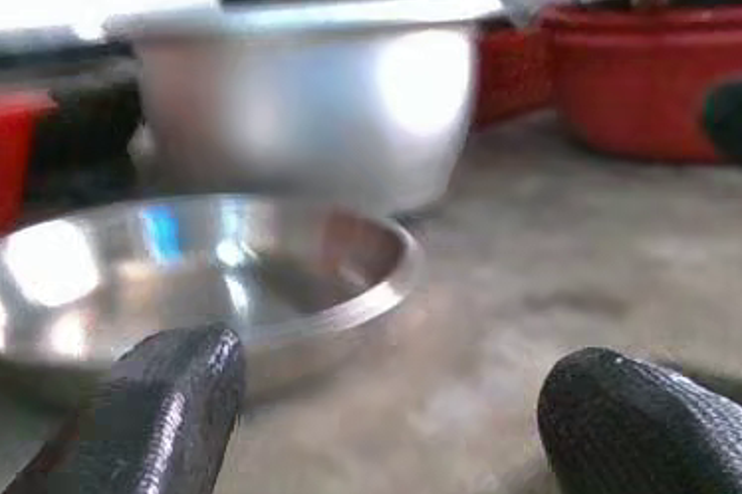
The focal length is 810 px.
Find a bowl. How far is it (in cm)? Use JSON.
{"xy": [340, 102], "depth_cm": 42.4}
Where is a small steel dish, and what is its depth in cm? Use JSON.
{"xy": [58, 296], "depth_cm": 35.6}
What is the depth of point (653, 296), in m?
0.356
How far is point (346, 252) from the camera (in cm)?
37.5
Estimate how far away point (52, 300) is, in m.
0.353
